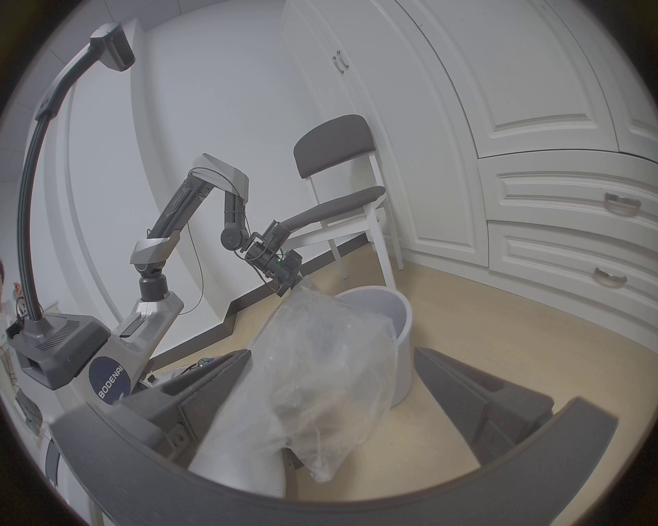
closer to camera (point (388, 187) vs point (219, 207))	Point (388, 187)
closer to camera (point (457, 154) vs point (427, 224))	Point (457, 154)
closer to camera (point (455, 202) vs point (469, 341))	Point (469, 341)
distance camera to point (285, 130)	99.2 centimetres
